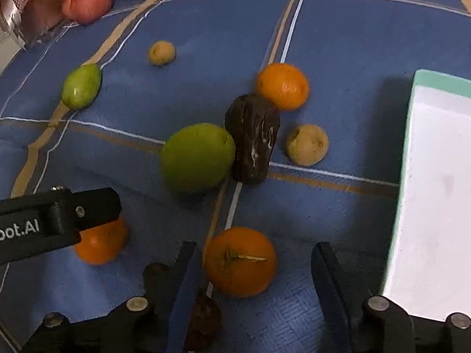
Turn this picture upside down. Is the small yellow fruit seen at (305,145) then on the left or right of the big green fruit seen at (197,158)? left
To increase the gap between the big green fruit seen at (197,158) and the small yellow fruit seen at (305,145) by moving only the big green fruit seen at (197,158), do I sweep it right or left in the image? left
